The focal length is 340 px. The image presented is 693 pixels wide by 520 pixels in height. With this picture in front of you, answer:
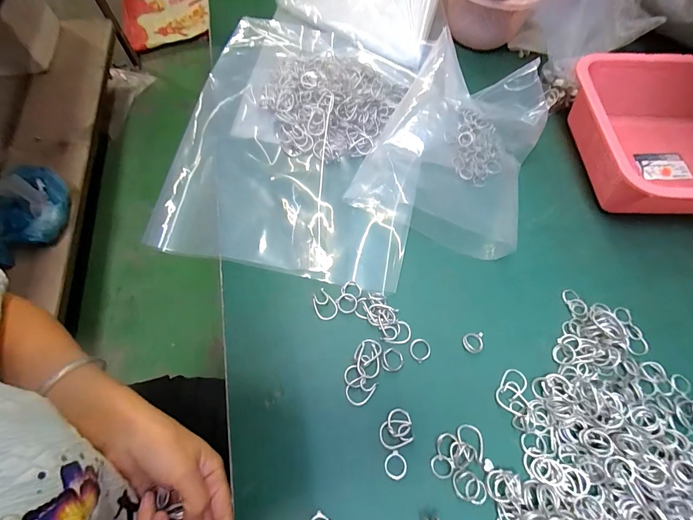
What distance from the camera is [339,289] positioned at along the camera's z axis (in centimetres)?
36.7

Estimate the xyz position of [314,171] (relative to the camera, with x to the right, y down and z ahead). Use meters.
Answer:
(-0.041, -0.113, 0.434)

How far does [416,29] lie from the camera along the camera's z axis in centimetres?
50.0

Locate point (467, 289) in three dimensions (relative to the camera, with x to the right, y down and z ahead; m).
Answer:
(0.134, 0.032, 0.375)

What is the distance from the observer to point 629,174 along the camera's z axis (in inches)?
14.12

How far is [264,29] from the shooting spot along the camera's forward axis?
539 mm

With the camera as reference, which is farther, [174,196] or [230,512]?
[174,196]

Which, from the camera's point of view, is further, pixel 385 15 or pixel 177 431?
pixel 385 15

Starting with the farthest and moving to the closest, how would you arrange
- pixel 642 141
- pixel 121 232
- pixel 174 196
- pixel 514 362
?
pixel 121 232 → pixel 642 141 → pixel 174 196 → pixel 514 362

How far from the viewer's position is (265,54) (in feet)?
1.60

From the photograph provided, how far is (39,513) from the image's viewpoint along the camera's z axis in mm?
182

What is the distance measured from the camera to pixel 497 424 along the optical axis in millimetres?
314

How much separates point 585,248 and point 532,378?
0.593 feet

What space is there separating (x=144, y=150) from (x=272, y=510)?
59.57 inches

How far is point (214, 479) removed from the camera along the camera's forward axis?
0.29 metres

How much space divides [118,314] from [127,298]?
5.7cm

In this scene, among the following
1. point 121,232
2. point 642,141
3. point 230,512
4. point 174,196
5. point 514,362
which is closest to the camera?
point 230,512

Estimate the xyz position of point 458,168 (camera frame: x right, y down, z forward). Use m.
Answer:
(0.147, -0.119, 0.444)

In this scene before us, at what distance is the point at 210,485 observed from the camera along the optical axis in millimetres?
285

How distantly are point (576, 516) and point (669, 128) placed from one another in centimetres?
51.9

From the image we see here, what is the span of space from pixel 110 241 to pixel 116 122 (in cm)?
68.0

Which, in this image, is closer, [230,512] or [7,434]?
[7,434]

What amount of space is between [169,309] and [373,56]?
1.01 meters
